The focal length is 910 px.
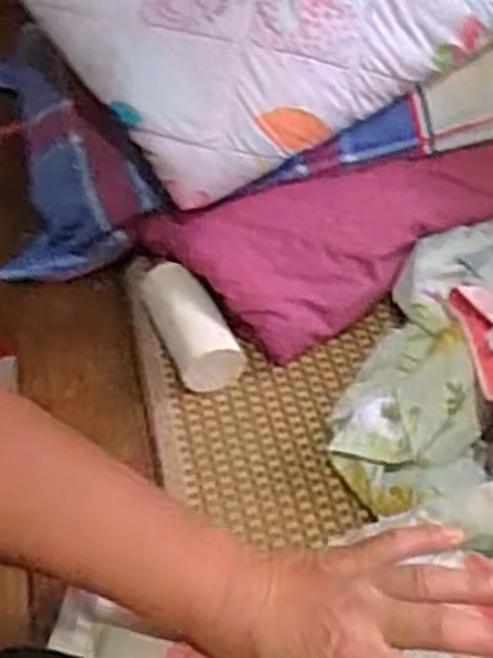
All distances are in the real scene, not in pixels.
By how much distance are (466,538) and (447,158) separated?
0.476m

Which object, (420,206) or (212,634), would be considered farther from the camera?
(420,206)

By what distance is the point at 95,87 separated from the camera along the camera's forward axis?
83.0 centimetres

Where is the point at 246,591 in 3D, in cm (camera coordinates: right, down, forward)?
(0.1, 13.1, 47.1)

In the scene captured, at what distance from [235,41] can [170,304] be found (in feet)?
0.811

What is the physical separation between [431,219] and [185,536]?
47.0 cm

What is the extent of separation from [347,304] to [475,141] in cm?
22.6

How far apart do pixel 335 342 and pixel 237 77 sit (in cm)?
25.8

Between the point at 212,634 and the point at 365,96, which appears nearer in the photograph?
the point at 212,634

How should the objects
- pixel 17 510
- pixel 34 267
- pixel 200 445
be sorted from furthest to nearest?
pixel 34 267
pixel 200 445
pixel 17 510

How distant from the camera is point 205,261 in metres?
0.823

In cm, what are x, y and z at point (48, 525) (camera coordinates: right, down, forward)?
(-9.4, 9.3, 45.7)

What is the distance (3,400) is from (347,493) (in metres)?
0.367

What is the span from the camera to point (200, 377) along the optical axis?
819mm

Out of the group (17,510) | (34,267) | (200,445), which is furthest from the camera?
(34,267)

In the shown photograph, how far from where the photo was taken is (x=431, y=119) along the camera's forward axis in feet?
2.858

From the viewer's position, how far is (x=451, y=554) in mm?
503

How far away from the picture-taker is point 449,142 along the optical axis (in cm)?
88.6

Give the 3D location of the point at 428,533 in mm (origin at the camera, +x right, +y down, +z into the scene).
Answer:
(102, 114, 514)

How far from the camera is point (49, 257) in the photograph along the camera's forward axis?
91.9 centimetres

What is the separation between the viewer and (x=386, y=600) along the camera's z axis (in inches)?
18.86

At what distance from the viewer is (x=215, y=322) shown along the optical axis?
825 millimetres

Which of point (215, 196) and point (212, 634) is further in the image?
point (215, 196)
